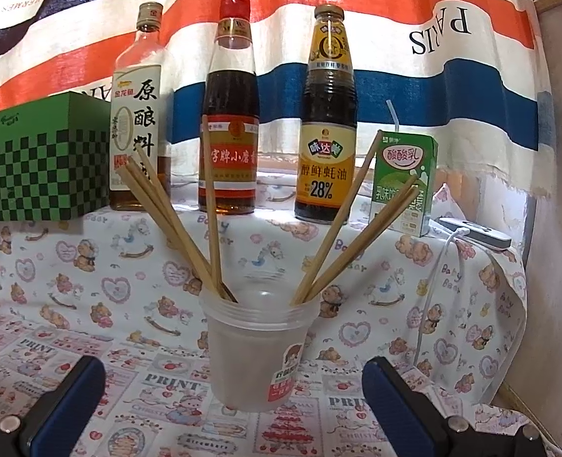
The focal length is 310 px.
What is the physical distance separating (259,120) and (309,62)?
0.296ft

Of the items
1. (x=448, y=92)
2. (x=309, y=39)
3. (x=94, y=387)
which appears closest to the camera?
(x=94, y=387)

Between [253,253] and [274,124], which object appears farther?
[274,124]

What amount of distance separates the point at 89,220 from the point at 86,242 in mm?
24

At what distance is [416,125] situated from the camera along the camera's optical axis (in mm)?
334

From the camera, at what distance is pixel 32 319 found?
0.28 m

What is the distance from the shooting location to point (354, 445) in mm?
189

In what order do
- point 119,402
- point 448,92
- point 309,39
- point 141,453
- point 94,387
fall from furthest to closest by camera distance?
point 309,39 > point 448,92 > point 119,402 > point 141,453 > point 94,387

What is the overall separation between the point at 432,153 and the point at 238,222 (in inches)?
8.33

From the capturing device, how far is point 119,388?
216 mm

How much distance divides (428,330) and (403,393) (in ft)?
0.92

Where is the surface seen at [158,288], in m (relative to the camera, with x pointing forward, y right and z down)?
(0.289, -0.125, 0.060)

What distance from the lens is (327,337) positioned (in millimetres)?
309

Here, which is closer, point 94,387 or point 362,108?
point 94,387

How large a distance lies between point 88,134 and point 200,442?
0.31 meters

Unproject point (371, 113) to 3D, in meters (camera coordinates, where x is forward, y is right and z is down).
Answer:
(0.334, 0.110, -0.138)

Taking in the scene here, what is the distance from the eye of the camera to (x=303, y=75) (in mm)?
303

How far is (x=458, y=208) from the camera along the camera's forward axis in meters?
0.40

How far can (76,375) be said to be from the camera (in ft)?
0.23

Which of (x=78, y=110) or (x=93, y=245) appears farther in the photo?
(x=93, y=245)

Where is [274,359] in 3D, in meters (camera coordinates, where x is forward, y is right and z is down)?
(0.209, -0.003, 0.096)

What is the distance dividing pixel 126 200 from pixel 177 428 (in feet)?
0.77

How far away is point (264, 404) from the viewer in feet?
0.72
